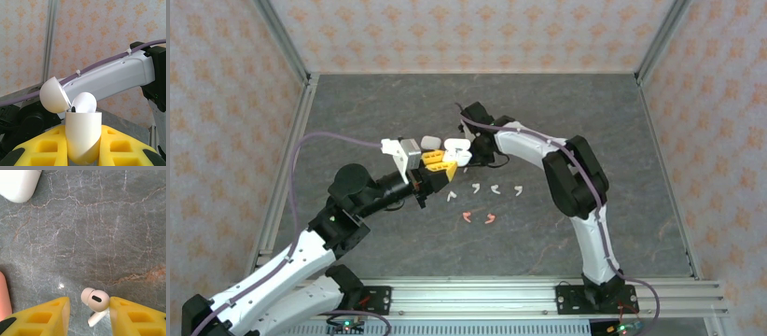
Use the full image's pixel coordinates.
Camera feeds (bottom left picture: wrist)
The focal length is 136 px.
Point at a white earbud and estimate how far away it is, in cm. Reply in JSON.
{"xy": [95, 300], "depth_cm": 9.3}
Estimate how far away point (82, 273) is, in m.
0.11
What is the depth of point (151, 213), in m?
0.08
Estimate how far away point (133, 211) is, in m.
0.09
